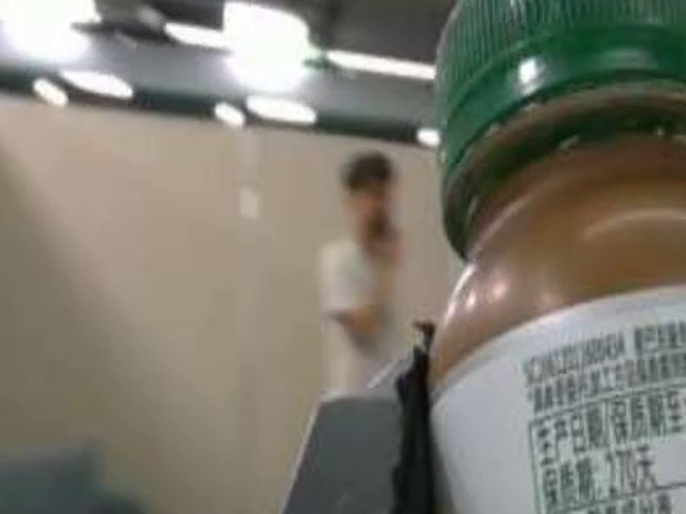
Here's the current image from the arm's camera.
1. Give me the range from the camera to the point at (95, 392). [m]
approximately 3.89 m
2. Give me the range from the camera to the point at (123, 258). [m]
approximately 4.02 m
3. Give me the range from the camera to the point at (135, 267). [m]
approximately 4.03 m
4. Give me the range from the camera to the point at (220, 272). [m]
approximately 4.09 m
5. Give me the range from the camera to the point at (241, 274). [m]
approximately 4.11 m
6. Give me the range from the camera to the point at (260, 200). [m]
approximately 4.20 m
